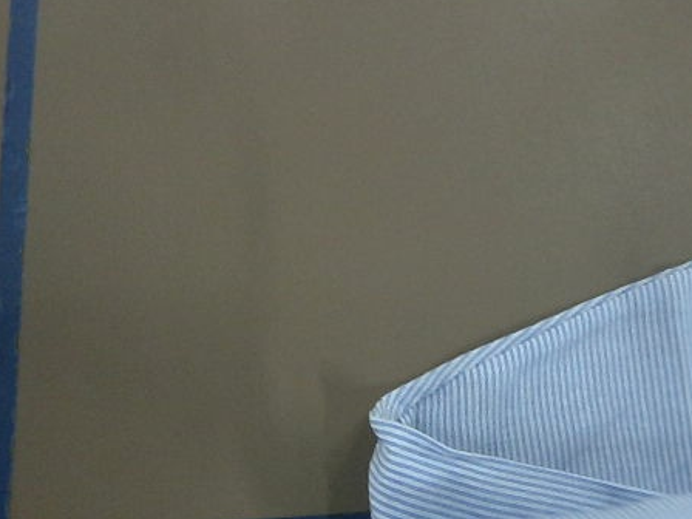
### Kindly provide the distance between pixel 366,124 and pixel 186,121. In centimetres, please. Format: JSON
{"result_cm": 6.7}

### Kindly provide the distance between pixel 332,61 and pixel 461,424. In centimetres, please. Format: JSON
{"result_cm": 14.4}

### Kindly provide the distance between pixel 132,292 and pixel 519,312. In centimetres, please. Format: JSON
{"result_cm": 13.8}

